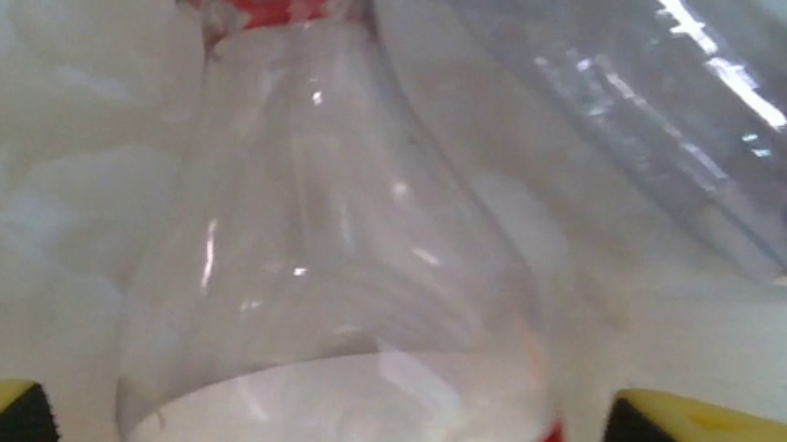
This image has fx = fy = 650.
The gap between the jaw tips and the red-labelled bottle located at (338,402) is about 29 mm.
